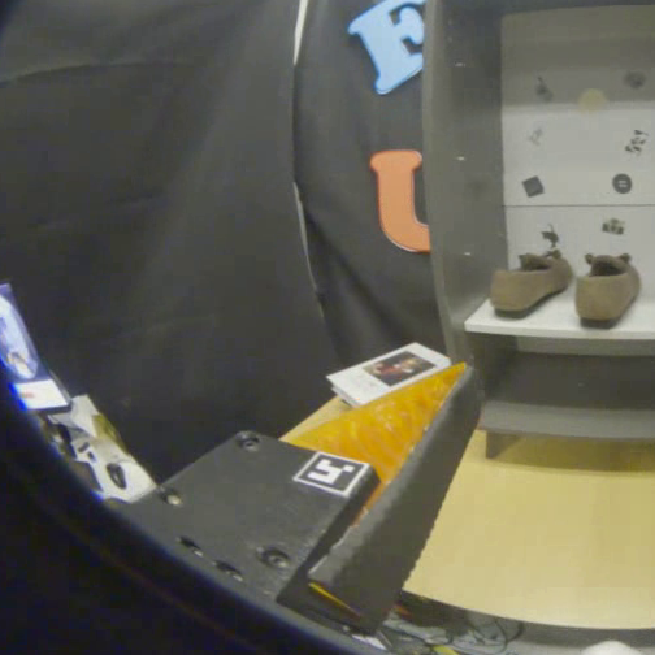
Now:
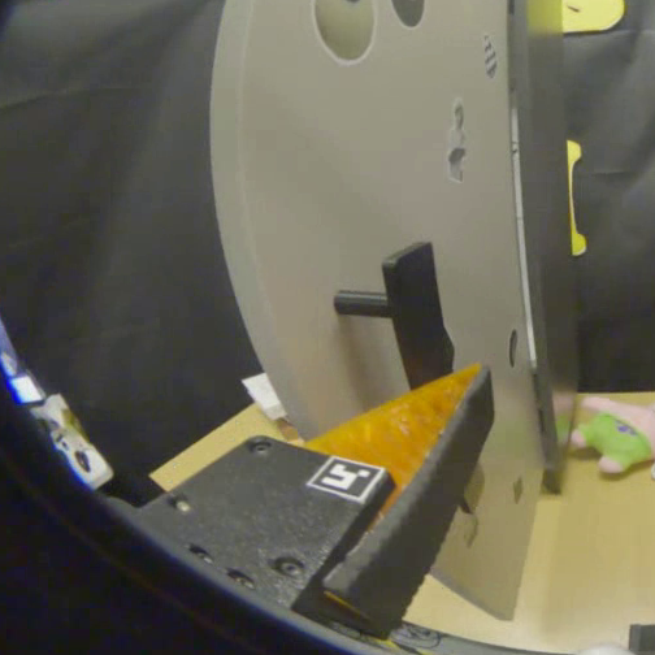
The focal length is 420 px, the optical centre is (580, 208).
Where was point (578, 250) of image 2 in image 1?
out of view
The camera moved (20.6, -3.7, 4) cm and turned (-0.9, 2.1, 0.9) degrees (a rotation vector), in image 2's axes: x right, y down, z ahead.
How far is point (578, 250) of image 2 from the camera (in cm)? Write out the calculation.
Same point in image 1: out of view, so can't triangulate
Depth by eye ~ 101.0 cm
